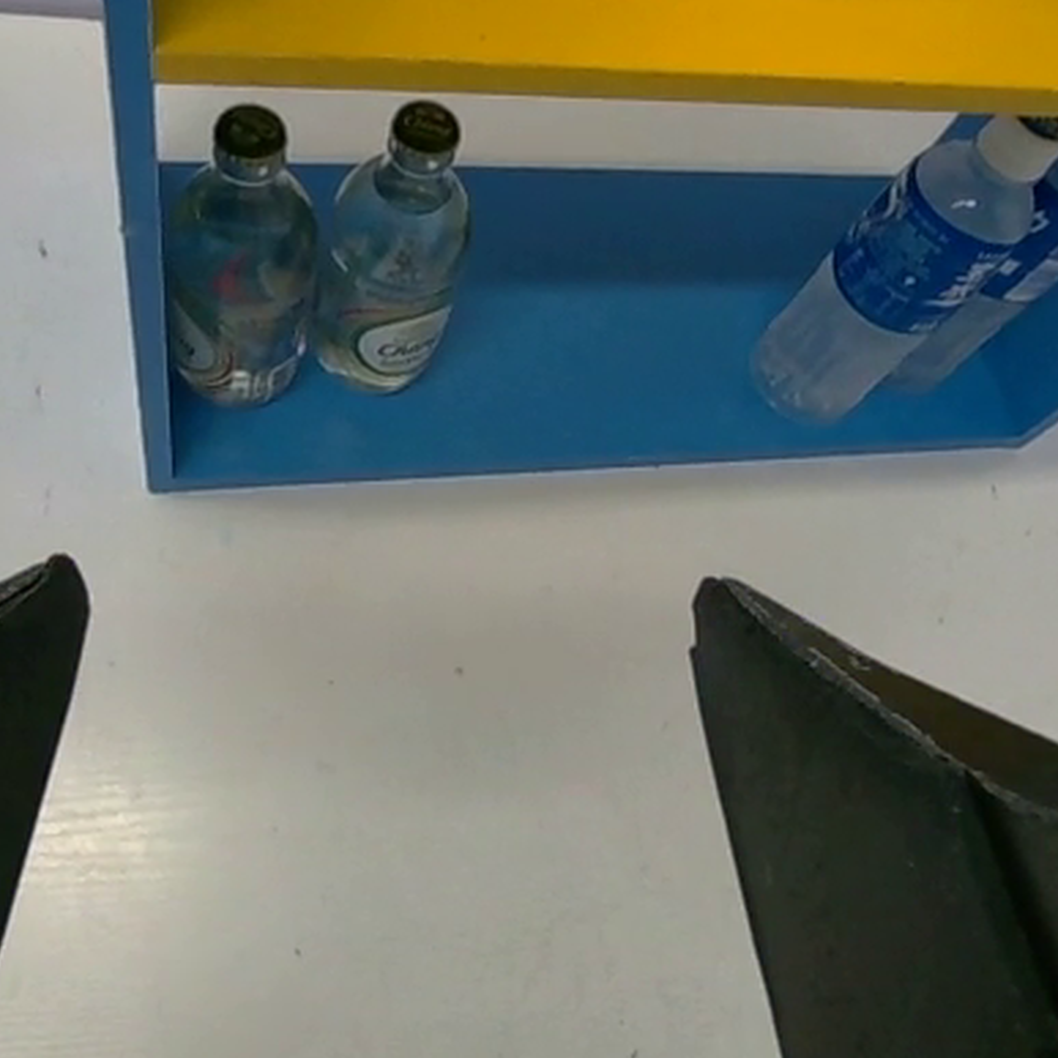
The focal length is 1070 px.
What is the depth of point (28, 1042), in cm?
41.2
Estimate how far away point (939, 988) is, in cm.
7.9
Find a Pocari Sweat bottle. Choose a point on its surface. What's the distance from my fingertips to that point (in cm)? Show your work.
Where the fingertips would meet: at (385, 596), depth ≈ 14.9 cm
Pocari Sweat bottle: at (958, 209), depth ≈ 46.2 cm
Forward = object depth - fingertip depth = 46.2 - 14.9 = 31.3 cm
Right of the fingertips ≈ 23.6 cm
Down from the fingertips ≈ -13.1 cm
Distance = √(forward² + right² + down²) = √(31.3² + 23.6² + (-13.1)²) = 41.3 cm
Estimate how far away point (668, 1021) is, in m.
0.46
